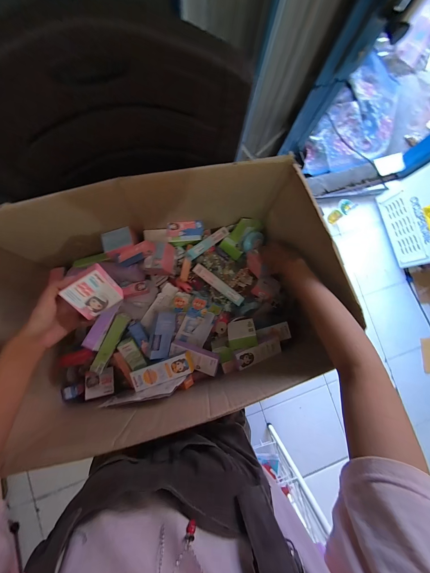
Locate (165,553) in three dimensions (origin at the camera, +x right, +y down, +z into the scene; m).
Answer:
(-0.038, 0.205, 0.178)

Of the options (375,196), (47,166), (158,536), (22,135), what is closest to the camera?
(158,536)

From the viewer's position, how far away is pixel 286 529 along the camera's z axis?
0.196 m

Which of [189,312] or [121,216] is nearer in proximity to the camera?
[121,216]

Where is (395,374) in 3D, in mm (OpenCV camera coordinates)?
(1051, 511, 1317)

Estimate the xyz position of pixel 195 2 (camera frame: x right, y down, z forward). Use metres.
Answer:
(-0.033, -0.486, 0.391)

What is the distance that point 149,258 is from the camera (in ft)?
1.630

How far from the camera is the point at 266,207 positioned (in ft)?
1.721

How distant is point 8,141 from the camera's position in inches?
12.07

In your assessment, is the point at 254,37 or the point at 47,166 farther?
the point at 254,37

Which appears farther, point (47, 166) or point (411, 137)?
point (411, 137)

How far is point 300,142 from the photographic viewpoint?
0.712 meters

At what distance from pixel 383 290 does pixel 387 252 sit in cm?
22.1

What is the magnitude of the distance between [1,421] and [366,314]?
1.564 metres

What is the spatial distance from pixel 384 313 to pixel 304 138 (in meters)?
1.098

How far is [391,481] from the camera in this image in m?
0.186

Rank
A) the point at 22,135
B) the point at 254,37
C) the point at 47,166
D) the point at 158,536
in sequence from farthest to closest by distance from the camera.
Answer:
the point at 254,37 > the point at 47,166 > the point at 22,135 > the point at 158,536

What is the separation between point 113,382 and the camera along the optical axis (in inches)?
21.13

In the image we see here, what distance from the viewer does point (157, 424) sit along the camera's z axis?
1.129ft

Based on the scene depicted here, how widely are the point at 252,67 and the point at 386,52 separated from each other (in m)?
1.796

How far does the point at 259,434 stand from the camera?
3.824ft

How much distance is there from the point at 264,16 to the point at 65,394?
81.7cm

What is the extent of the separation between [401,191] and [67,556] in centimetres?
161.7
